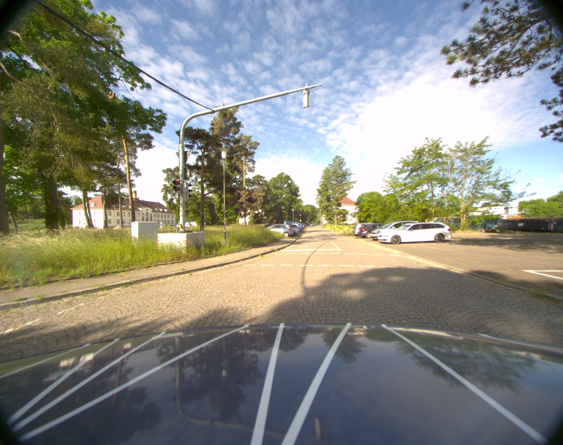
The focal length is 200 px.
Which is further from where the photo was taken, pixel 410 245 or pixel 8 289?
pixel 410 245

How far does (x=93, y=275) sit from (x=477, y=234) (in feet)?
89.5

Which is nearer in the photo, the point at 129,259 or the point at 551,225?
the point at 129,259

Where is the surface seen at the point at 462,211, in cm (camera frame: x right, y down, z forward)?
(2019, -152, 2219)

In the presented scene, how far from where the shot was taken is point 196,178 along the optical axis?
25.5 meters

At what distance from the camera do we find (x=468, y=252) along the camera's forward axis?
985cm

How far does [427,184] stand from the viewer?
22055 millimetres

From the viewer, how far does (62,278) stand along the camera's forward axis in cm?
554

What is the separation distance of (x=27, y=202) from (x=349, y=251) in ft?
64.6

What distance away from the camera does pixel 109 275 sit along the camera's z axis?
6135 mm

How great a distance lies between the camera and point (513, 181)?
60.6 feet

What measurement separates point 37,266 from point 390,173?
2866cm

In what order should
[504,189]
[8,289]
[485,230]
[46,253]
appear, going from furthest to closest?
1. [485,230]
2. [504,189]
3. [46,253]
4. [8,289]

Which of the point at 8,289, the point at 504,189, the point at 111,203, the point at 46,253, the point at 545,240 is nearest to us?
the point at 8,289

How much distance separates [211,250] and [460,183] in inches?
1018

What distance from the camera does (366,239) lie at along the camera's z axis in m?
19.0

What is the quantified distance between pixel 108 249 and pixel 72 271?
1.12 meters

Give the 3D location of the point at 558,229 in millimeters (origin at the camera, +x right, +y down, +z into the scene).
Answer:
(31444, 535, 22527)

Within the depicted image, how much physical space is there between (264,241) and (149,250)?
7446mm

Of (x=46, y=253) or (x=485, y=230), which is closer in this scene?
(x=46, y=253)

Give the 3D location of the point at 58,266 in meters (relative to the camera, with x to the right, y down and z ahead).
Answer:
(-6.50, 1.22, 5.73)

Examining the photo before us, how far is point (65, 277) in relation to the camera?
18.5ft

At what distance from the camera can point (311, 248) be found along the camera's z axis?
42.1ft
